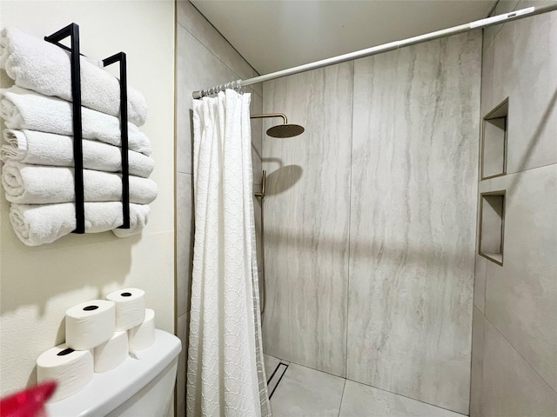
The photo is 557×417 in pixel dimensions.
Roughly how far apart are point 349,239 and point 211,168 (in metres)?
0.96

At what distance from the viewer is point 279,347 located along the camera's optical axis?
1.68 metres

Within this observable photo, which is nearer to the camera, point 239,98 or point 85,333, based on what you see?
point 85,333

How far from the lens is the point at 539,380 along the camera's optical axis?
0.71 m

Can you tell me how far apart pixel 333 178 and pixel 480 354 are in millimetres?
1178

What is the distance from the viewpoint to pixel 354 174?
145 cm

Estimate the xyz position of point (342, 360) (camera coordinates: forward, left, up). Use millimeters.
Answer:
(1505, -418, -998)

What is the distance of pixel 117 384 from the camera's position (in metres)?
0.62

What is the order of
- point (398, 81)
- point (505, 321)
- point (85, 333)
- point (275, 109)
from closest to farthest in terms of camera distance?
point (85, 333), point (505, 321), point (398, 81), point (275, 109)

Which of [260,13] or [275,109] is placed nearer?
[260,13]

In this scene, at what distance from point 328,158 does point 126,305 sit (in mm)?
1288

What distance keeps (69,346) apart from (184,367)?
2.03ft

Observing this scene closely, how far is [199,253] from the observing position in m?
1.04

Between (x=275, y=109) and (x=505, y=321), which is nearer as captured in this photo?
(x=505, y=321)

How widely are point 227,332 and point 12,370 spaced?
2.00 ft

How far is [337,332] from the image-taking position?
1.51 meters

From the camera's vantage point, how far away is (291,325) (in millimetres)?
1627

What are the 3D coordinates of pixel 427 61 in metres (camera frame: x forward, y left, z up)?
(1.30, -0.84, 0.83)

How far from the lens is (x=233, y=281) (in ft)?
3.21

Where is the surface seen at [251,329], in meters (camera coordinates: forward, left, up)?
(1.05, 0.12, -0.55)

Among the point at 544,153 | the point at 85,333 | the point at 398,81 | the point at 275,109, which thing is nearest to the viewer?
the point at 85,333

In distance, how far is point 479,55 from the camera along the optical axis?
1213 mm

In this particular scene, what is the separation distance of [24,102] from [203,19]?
977 mm
